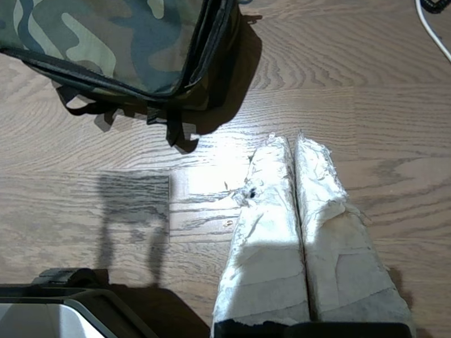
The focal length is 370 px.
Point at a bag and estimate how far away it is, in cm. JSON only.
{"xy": [123, 29], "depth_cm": 49.5}
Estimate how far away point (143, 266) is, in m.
0.622
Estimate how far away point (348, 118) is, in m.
0.628
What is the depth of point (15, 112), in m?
0.672
